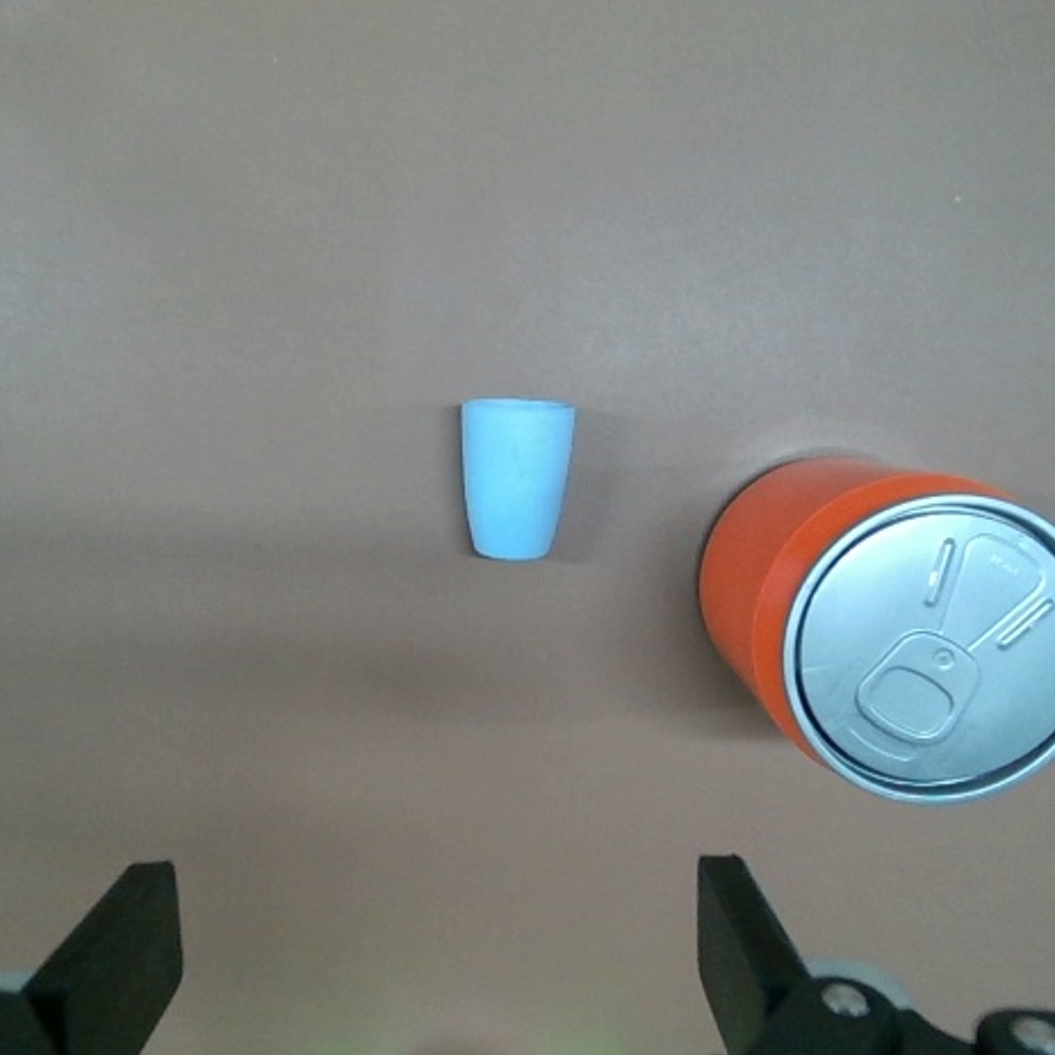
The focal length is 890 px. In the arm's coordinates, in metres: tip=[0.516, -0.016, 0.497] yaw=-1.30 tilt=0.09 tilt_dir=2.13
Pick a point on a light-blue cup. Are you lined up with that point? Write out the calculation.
Light-blue cup: pixel (516, 438)
Where the gripper would land: (529, 544)
Gap right in the picture ≈ -0.008 m
Gap up in the picture ≈ 0.073 m
Picture right, in the arm's axes = (cos(yaw), sin(yaw)) = (cos(-1.30), sin(-1.30)) = (0.267, -0.964)
Picture up, in the arm's axes = (-sin(yaw), cos(yaw)) = (0.964, 0.267)
Move = gap right · picture right + gap up · picture up = -0.008 · (0.267, -0.964) + 0.073 · (0.964, 0.267) = (0.068, 0.027) m
New position = tip + move = (0.516, -0.016) + (0.068, 0.027) = (0.584, 0.011) m
Length of the move = √(0.068² + 0.027²) = 0.073 m
Lined up (within 0.02 m)? 0.073 ≥ 0.02, so no
